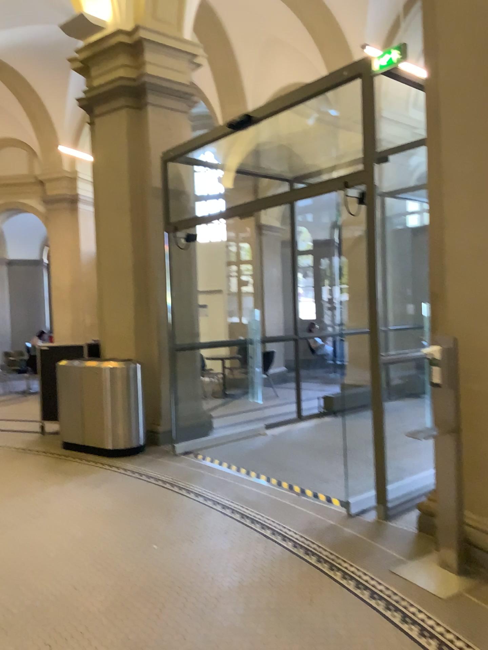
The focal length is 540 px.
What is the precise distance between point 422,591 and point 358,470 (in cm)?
210

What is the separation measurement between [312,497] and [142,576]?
1.71 metres

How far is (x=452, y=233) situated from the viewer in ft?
10.8

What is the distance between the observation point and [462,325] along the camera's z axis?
3.25 m

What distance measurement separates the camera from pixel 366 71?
383 cm

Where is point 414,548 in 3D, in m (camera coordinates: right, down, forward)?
(1.08, 1.45, 3.41)

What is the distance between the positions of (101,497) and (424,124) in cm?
379

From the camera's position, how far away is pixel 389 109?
12.6 ft

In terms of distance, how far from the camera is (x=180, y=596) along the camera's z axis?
2943 mm

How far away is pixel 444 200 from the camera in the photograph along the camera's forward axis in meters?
3.30

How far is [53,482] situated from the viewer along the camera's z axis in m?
4.90

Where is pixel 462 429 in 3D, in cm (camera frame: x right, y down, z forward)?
(123, 62, 303)

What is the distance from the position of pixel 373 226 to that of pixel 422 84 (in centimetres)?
101

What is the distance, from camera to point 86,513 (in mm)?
4207

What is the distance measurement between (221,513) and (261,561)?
887 mm

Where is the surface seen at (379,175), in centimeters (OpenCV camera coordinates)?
(95, -100, 380)

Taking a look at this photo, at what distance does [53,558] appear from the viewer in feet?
11.4

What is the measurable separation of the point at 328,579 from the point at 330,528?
75 centimetres
